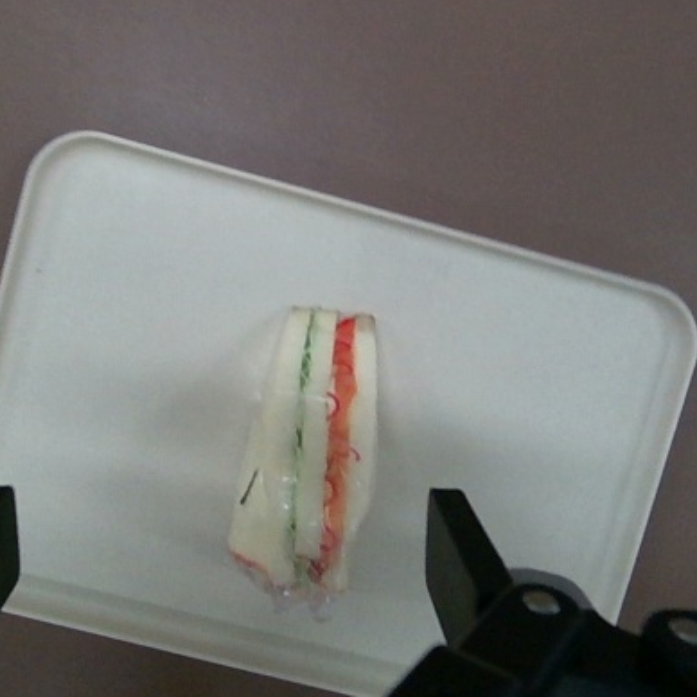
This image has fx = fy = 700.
**Question:** the sandwich how wide
Measure in millimeters. Reply in plain English.
**Answer:** I'd put it at 67 mm.

**Question:** Determine the length of the sandwich. Measure in millimeters. Reply in plain English.
**Answer:** About 146 mm.

**Question:** How far into the scene is the tray, counting from the camera? Measure in millimeters. Reply in plain English.
**Answer:** Maybe 383 mm.

